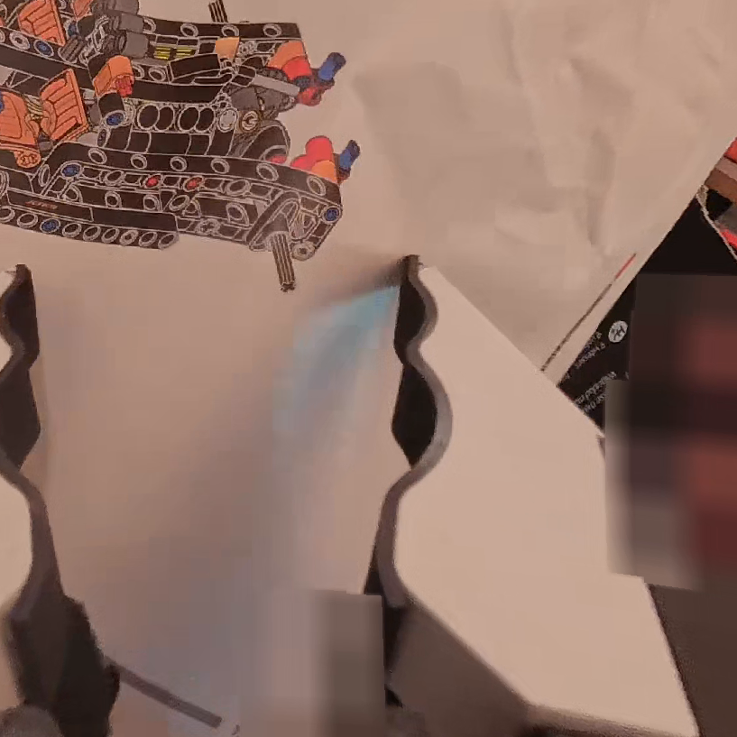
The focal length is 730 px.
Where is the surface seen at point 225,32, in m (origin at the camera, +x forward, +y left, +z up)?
(0.139, 0.029, 0.067)

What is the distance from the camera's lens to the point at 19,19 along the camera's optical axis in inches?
5.22

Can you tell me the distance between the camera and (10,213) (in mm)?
133

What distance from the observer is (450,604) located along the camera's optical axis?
7.4 centimetres

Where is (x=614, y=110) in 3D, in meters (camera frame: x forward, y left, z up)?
(0.153, -0.045, 0.051)

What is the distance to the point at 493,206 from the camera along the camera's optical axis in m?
0.149

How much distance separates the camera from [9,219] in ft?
0.435

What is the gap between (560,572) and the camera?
3.16 inches

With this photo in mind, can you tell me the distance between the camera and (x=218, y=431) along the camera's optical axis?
0.460 feet

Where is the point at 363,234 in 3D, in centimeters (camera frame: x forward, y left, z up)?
(14.4, 0.3, 2.7)

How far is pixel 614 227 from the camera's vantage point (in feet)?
0.503

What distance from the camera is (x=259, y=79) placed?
0.140m
